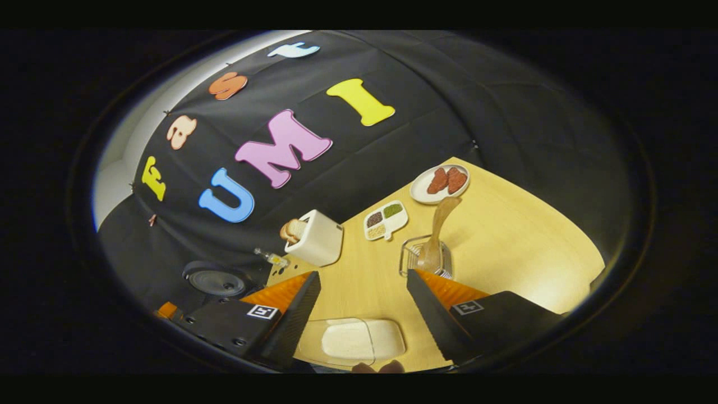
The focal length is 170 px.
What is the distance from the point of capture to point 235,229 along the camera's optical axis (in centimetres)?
78.5

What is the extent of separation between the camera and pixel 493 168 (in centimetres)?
64.6

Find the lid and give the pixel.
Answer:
(216, 280)

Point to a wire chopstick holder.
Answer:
(418, 259)

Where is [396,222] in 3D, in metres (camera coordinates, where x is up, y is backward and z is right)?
(-0.023, -0.497, 0.110)

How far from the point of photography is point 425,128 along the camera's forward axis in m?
0.601

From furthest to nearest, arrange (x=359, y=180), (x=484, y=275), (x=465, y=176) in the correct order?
(x=359, y=180) → (x=465, y=176) → (x=484, y=275)

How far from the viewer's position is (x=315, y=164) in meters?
0.669

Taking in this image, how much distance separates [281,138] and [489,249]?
0.791m

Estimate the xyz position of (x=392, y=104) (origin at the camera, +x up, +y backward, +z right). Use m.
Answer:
(0.512, -0.527, 0.133)

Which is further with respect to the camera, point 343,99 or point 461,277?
point 343,99

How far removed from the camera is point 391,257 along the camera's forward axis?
430 millimetres

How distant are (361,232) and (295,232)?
0.750 ft

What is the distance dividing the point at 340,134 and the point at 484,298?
2.273ft

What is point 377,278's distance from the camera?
0.407m

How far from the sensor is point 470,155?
2.239 feet

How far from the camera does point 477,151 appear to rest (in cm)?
66.1

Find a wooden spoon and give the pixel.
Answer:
[436,233]

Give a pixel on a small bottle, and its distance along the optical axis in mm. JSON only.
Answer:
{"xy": [272, 258], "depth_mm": 775}

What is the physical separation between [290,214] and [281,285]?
29.98 inches

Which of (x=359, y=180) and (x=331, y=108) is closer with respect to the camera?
(x=331, y=108)
